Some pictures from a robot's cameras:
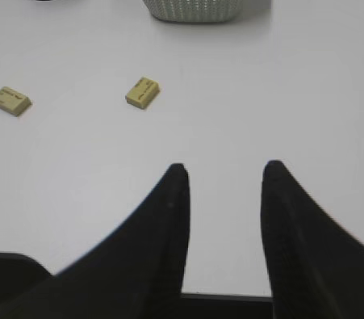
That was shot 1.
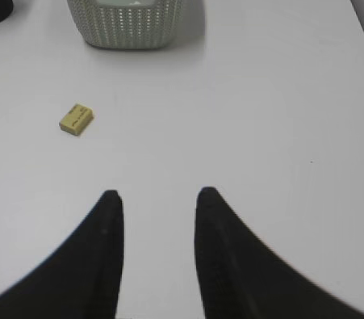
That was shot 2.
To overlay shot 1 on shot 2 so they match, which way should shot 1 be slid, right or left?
left
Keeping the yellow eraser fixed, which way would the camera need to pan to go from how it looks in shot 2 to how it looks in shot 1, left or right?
left
